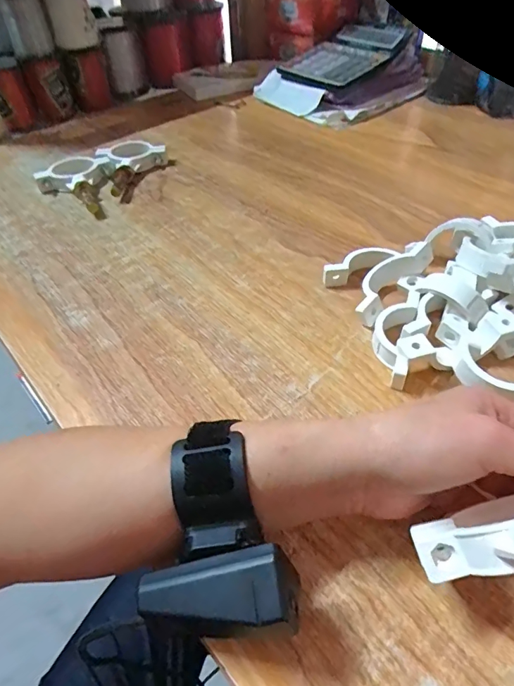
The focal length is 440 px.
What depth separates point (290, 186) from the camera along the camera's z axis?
518 mm

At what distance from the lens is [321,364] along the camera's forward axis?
330 millimetres

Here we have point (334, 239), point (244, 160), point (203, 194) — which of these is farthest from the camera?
point (244, 160)

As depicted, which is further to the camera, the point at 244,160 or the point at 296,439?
the point at 244,160

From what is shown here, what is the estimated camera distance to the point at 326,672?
20.2cm

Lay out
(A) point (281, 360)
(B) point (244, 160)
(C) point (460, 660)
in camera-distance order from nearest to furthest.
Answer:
(C) point (460, 660) < (A) point (281, 360) < (B) point (244, 160)

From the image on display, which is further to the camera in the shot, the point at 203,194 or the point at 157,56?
the point at 157,56

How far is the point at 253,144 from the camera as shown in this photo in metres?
0.607

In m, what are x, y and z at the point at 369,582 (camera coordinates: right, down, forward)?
(0.058, 0.123, 0.227)

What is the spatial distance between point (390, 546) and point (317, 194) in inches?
15.29

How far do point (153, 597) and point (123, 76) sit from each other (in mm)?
831

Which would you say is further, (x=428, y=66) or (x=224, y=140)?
(x=428, y=66)

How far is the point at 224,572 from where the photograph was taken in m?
0.191

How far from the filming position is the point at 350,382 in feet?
1.038

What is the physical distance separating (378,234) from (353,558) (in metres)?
0.312

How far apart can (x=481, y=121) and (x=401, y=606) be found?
0.677 metres

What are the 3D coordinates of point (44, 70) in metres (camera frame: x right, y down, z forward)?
(-0.323, -0.415, 0.670)

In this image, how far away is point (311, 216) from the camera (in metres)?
0.470

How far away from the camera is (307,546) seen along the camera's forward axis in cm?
24.1

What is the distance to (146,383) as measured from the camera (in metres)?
0.322

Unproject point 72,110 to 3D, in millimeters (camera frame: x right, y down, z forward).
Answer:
(-304, -384, 728)

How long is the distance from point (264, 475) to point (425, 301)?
0.212m

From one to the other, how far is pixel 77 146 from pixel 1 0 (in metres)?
0.251
